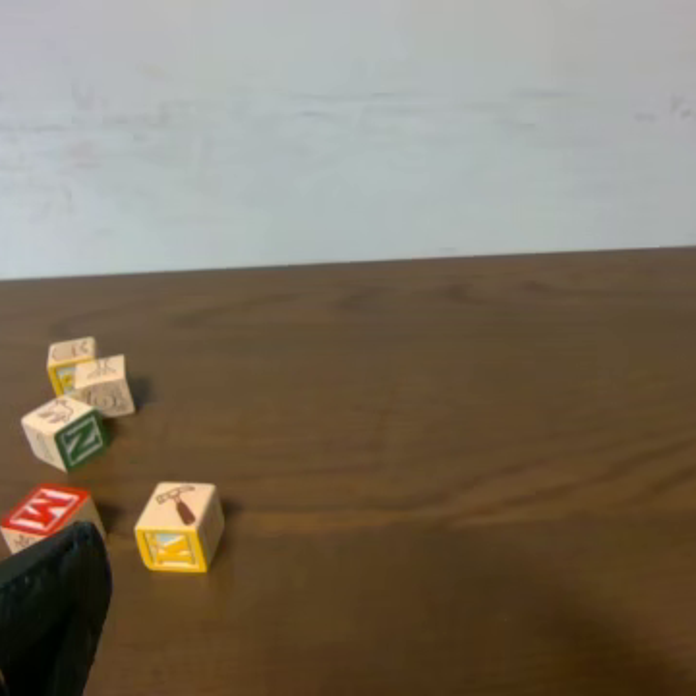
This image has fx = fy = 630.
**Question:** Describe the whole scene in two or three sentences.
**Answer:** Five wooden toy blocks with letters and pictures on them sit on the left side of a dark brown wood-grain surface. A pale wall or panel fills the background, and a black gripper finger pokes in at the lower left. The right side of the surface is empty.

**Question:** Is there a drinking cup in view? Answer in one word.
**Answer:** No

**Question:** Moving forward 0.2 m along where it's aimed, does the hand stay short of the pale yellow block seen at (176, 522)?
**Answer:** No

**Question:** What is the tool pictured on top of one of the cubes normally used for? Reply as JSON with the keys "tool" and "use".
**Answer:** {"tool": "hammer", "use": "driving in nails"}

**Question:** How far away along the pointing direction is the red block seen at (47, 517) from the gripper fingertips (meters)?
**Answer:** 0.159 m

